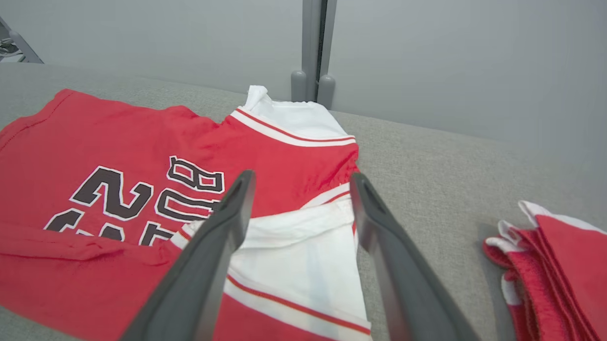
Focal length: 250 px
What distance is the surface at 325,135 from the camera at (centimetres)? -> About 29.2 centimetres
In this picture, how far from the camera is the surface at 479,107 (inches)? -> About 20.9 inches
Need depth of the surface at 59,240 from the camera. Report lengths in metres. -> About 0.200 metres
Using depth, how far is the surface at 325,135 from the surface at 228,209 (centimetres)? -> About 22.2 centimetres
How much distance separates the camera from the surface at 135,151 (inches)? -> About 10.4 inches
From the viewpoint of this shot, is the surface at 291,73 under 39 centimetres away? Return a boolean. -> False
